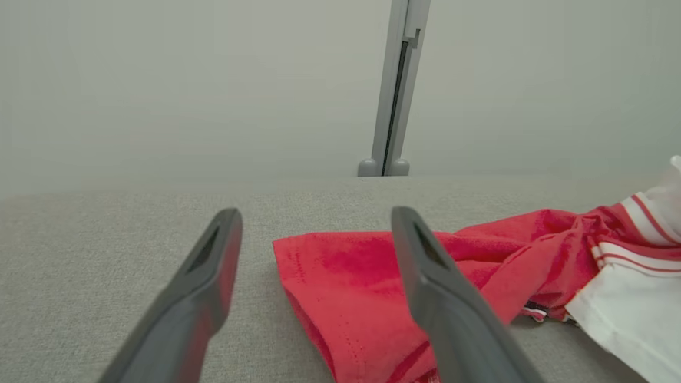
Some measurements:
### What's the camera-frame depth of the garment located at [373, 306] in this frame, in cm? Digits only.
22.2

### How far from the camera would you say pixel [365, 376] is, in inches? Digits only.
7.5

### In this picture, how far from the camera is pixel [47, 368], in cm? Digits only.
22.1

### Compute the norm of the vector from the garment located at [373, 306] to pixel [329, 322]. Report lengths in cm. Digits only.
3.2

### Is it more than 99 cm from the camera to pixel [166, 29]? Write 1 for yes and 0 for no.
0

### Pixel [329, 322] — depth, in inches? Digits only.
8.0

